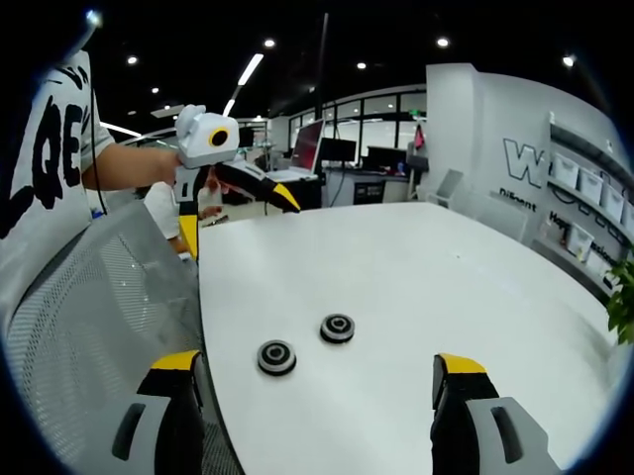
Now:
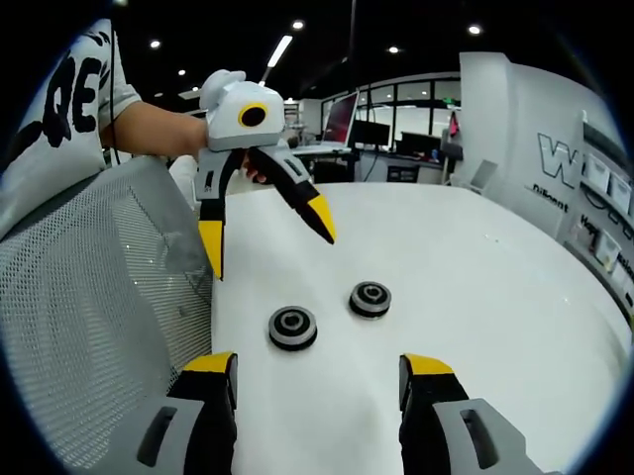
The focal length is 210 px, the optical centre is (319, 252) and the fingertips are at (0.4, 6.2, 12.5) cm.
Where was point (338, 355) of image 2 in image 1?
[315, 377]
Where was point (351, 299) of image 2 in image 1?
[321, 329]
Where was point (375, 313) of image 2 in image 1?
[342, 340]
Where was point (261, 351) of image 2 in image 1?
[251, 377]
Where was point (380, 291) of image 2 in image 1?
[345, 322]
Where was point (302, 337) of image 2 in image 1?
[284, 365]
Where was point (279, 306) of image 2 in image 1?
[264, 340]
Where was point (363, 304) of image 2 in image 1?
[331, 334]
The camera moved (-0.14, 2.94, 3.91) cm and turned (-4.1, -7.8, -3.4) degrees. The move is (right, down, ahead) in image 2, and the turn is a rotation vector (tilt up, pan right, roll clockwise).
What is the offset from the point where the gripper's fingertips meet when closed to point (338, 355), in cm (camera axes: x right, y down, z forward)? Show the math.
In image 1: (315, 377)
Lens distortion: too large to triangulate
Depth by eye ~ 16.6 cm
Right of the camera ~ 1.7 cm
Down from the camera ~ 8.9 cm
From the fingertips = (right, down, depth) - fingertips = (1.7, 8.9, 16.6) - (0.4, 6.2, 12.5) = (1.3, 2.7, 4.1) cm
Would closing now pinch that exact spot? no
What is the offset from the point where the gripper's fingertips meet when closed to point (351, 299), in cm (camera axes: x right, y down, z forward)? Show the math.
In image 1: (321, 329)
Lens distortion: too large to triangulate
Depth by eye ~ 21.0 cm
Right of the camera = (x - centre x) * depth / focal length = (351 - 319) * 21.0 / 210 = 3.2 cm
Down from the camera = (y - centre y) * depth / focal length = (299 - 252) * 21.0 / 210 = 4.7 cm
From the fingertips = (right, down, depth) - fingertips = (3.2, 4.7, 21.0) - (0.4, 6.2, 12.5) = (2.8, -1.5, 8.5) cm
Would closing now pinch that exact spot? no
